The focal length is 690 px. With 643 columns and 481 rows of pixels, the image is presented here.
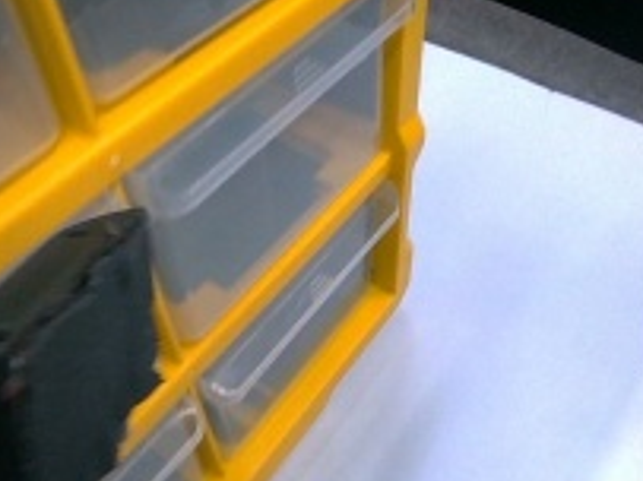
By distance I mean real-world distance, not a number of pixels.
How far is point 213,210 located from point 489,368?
20.5cm

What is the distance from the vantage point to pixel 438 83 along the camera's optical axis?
49.6cm

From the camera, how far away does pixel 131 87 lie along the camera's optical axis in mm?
156

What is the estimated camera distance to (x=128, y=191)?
0.162m

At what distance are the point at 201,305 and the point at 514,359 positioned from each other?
19.8cm

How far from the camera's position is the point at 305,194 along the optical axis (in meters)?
0.244

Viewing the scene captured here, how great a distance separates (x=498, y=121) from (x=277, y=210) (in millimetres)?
281

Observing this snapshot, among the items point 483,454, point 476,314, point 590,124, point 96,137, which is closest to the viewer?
point 96,137

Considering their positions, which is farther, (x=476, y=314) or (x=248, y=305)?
(x=476, y=314)

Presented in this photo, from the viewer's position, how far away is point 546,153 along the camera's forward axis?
44.7 centimetres

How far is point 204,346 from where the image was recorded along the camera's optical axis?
22.7cm

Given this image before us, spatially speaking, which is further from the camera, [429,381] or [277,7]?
[429,381]

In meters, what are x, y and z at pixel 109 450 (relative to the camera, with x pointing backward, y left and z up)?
(-0.084, 0.025, -0.025)

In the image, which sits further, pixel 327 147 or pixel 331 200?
pixel 331 200

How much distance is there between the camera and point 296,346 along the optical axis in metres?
0.304

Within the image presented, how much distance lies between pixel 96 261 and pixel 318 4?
0.131 metres

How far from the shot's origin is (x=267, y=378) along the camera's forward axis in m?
0.294

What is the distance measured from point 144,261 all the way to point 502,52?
4.719 ft

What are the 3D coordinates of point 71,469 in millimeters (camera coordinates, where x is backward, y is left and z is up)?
(-75, 27, -25)

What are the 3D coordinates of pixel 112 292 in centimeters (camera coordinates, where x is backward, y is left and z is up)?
(-8.4, 2.5, -0.6)

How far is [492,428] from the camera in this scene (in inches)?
13.01

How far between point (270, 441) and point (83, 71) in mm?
206

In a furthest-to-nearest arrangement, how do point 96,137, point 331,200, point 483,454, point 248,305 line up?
1. point 483,454
2. point 331,200
3. point 248,305
4. point 96,137
